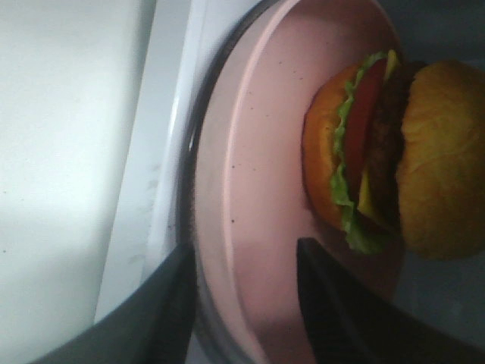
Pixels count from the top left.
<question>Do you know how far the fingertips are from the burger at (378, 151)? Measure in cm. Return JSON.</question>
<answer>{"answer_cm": 9.9}</answer>
